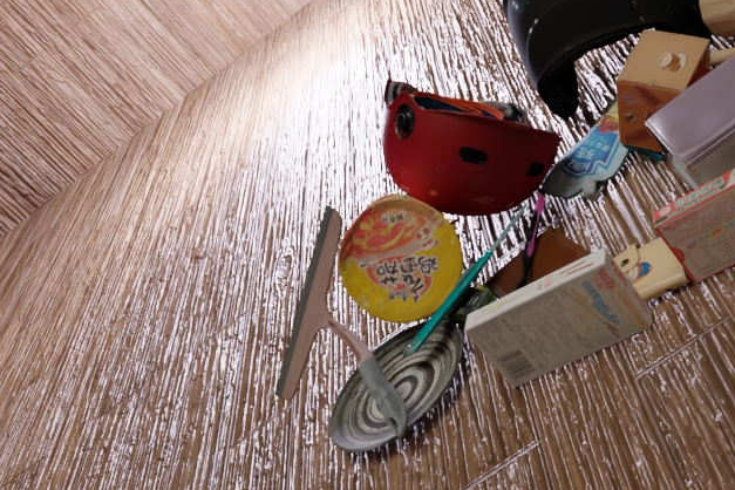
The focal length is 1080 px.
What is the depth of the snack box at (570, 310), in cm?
100.0
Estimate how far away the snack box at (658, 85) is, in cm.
117.6
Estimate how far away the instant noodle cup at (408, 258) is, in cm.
122.6
